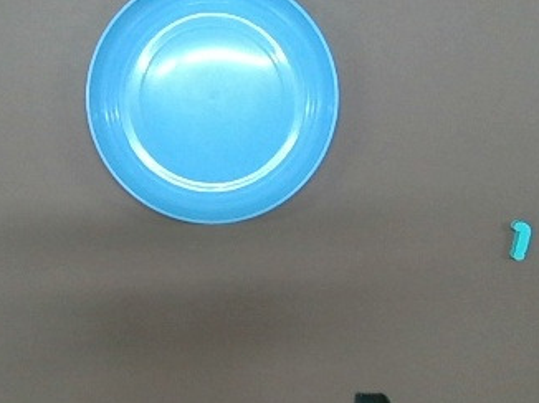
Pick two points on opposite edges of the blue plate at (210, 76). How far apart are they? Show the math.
True size ≈ 19.8 cm
Edges: (86, 96), (338, 96)
Size in pixels = 338 − 86 = 252 px
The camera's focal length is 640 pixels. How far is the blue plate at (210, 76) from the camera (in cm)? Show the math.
Distance from the camera = focal length × true size ÷ size in pixels = 640 × 19.8 ÷ 252 = 50.3 cm
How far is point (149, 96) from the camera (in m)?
0.52
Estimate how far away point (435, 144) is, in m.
0.53
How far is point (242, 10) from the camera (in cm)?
51.2
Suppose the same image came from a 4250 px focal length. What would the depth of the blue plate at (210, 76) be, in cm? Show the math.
Distance from the camera = focal length × true size ÷ size in pixels = 4250 × 19.8 ÷ 252 = 333.9 cm
